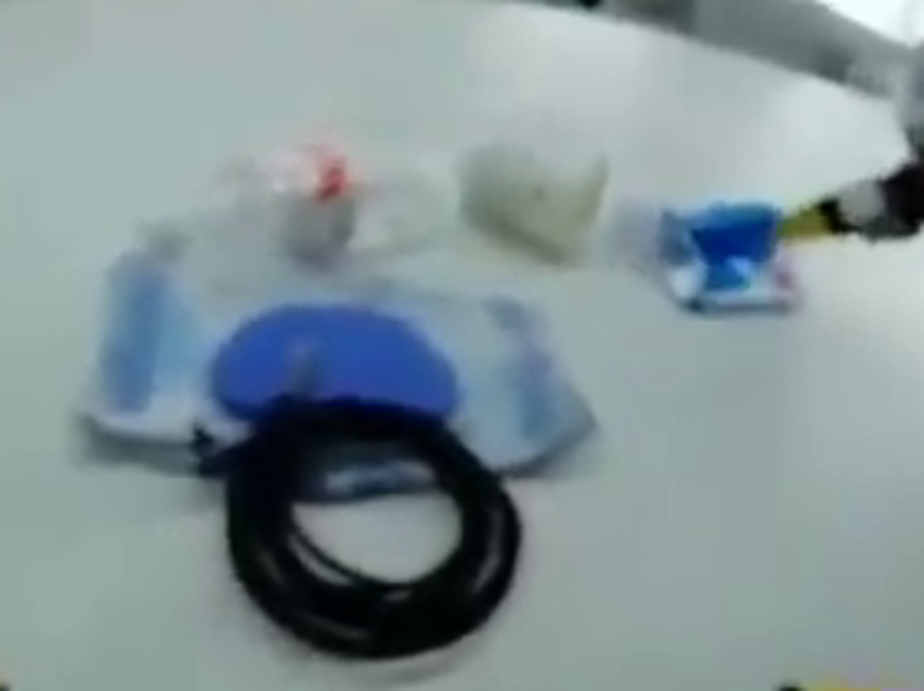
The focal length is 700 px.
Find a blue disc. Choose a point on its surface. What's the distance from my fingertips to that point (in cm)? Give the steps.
Where the fingertips would meet: pixel (370, 676), depth ≈ 12.4 cm
Blue disc: pixel (303, 352), depth ≈ 30.8 cm
Ahead = object depth - fingertip depth = 30.8 - 12.4 = 18.4 cm
Right of the fingertips ≈ -3.4 cm
Down from the fingertips ≈ -7.6 cm
Straight-line distance = √(ahead² + right² + down²) = √(18.4² + (-3.4)² + (-7.6)²) = 20.2 cm
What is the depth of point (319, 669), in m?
0.220
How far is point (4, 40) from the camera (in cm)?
63.1
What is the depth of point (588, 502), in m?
0.291
